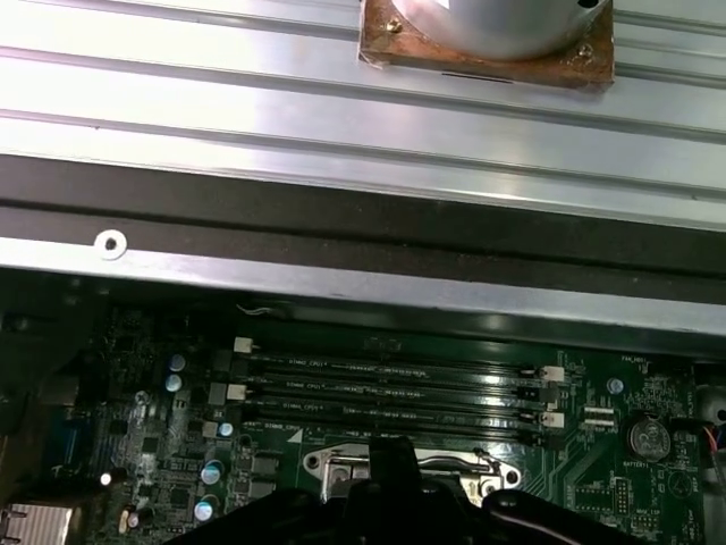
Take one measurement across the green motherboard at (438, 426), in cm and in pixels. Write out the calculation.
Physical size ≈ 29.2 cm
Endpoints: (60, 426), (677, 426)
Size in the image = 677 - 60 = 617 px
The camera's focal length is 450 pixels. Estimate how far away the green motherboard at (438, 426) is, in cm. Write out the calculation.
Depth = focal length · physical size / size in the image = 450 · 29.2 / 617 = 21.3 cm
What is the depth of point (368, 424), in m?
0.21
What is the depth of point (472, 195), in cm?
26.6
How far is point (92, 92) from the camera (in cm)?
26.2
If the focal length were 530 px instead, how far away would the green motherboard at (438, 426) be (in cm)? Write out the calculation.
Depth = focal length · physical size / size in the image = 530 · 29.2 / 617 = 25.1 cm
